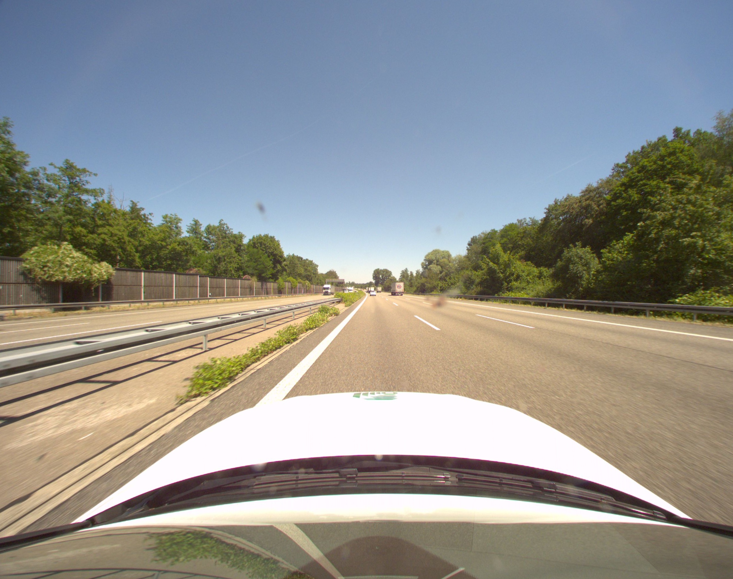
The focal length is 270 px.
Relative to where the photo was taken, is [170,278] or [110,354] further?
[170,278]

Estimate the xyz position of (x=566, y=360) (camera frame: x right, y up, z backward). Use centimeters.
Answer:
(413, -151, -580)

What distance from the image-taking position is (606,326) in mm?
10580

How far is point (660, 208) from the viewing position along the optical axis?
15.6m

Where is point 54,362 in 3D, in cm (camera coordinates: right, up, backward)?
(-413, -95, -358)

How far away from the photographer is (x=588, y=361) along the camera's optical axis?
566cm

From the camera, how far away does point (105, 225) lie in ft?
90.9

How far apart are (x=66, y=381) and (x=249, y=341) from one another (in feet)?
13.4

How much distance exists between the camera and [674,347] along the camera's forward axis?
6.85m

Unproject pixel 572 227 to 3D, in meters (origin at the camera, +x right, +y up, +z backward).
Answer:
(34.93, 10.44, -47.76)

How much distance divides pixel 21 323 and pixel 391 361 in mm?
20776

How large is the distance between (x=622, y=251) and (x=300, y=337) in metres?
22.0

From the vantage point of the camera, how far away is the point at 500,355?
627cm

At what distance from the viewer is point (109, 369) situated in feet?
17.8

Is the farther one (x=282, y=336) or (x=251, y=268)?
(x=251, y=268)

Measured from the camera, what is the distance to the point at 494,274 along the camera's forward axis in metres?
39.8

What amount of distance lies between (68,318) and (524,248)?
70880mm

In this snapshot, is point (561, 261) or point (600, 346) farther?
point (561, 261)

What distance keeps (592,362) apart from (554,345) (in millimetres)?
1766

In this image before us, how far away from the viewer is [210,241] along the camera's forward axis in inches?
2195

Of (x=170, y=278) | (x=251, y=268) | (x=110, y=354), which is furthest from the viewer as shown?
(x=251, y=268)

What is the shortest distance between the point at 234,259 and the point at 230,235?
469 cm

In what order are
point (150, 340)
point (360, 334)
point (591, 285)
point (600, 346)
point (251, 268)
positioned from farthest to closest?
1. point (251, 268)
2. point (591, 285)
3. point (360, 334)
4. point (600, 346)
5. point (150, 340)
